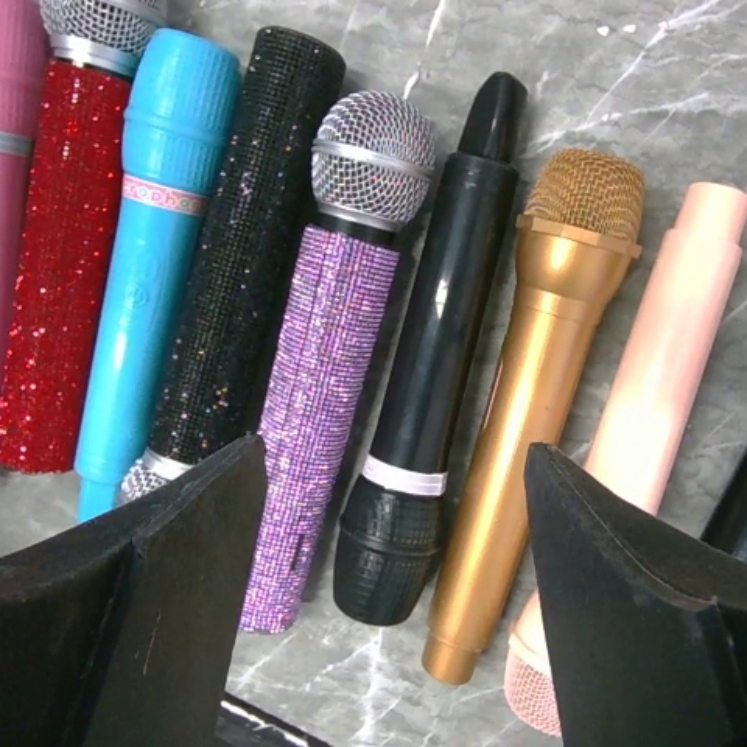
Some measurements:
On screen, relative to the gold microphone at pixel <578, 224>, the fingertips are lower.
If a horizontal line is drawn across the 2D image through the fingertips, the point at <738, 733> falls below it.
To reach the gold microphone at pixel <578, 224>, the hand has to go right.
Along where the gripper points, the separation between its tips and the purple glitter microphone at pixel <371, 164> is 14.4 cm.
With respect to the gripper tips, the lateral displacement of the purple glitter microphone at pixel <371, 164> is 1.3 cm to the left.
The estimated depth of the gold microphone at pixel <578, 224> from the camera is 25.1 cm.
